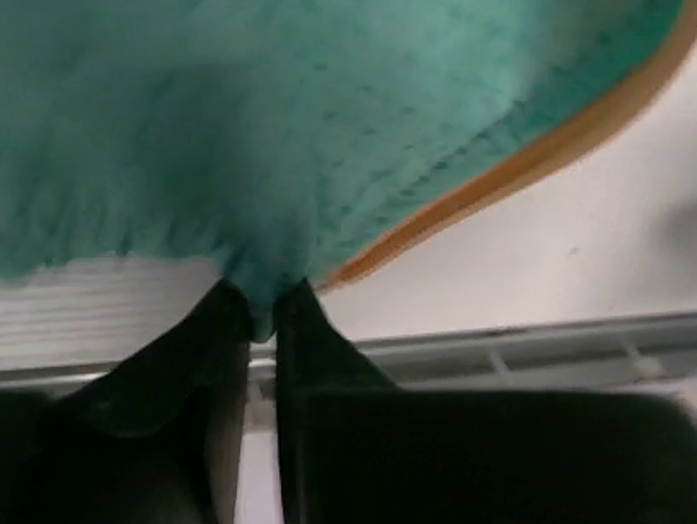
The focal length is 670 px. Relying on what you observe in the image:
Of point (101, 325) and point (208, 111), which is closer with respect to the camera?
point (208, 111)

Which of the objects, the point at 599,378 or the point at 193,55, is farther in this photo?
the point at 599,378

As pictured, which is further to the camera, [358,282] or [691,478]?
[358,282]

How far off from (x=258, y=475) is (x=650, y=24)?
7.31 inches

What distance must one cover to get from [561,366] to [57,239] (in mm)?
193

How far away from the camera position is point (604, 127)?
0.135 metres

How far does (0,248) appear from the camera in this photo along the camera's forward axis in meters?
0.119

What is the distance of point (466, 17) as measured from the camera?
0.111 metres

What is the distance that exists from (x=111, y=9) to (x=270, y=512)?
0.225 meters

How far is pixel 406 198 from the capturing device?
14.1 cm

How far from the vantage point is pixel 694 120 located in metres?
0.155

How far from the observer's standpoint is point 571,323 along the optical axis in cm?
22.3

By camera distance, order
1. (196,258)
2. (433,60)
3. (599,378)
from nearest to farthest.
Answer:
(433,60), (196,258), (599,378)

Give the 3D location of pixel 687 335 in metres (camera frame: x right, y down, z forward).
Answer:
(0.126, 0.027, 0.263)

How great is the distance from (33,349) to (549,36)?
126 millimetres

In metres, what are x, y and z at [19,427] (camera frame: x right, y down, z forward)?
(-0.031, 0.016, 0.062)

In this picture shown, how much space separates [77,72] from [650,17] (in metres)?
0.099

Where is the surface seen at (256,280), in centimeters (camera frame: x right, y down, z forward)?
(-1.9, 0.4, 14.0)

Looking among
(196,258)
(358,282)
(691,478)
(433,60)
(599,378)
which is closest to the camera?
(691,478)

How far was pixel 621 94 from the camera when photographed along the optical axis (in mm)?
132

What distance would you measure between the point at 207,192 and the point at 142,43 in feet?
0.110

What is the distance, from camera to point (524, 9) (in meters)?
0.113

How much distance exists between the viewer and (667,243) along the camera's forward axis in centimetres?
19.7
